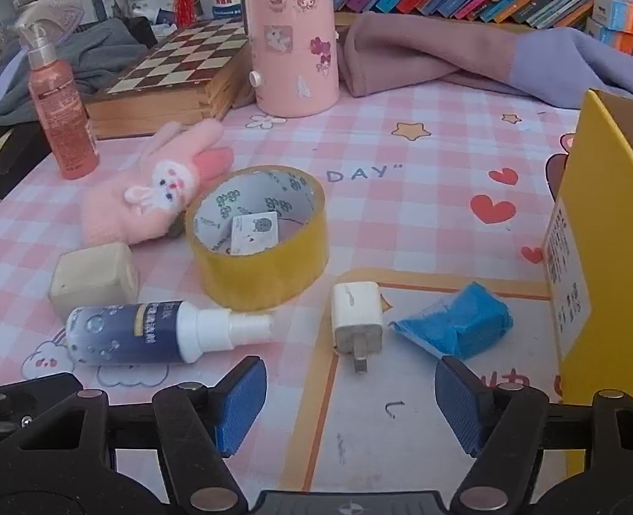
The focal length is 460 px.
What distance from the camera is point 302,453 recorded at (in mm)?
201

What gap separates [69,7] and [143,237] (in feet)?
1.816

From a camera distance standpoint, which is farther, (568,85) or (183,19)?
(183,19)

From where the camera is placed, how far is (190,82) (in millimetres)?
410

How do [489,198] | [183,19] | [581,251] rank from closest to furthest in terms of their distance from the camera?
[581,251] < [489,198] < [183,19]

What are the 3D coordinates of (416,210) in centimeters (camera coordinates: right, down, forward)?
(7.1, -3.4, 32.1)

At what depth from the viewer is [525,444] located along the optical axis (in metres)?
0.067

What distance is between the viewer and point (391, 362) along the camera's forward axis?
9.16 inches

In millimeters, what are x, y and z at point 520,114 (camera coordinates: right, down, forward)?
(208, -148, 422)

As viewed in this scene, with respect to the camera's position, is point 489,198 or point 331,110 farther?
point 331,110

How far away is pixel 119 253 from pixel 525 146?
343 millimetres

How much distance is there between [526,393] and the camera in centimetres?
8.5

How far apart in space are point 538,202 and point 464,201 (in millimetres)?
59

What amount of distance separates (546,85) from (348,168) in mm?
257

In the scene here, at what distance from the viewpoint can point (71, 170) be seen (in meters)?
0.390

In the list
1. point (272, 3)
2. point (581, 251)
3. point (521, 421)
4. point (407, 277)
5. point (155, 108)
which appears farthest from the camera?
point (155, 108)

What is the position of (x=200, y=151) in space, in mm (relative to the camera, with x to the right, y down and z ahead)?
(-86, -78, 326)

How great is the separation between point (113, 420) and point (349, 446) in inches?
5.60

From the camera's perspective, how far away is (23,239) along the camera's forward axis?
338 mm

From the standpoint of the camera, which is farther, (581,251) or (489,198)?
(489,198)

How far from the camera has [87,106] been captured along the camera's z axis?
0.422 meters

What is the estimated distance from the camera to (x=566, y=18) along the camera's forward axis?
0.493 meters

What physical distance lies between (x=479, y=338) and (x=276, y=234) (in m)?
0.140
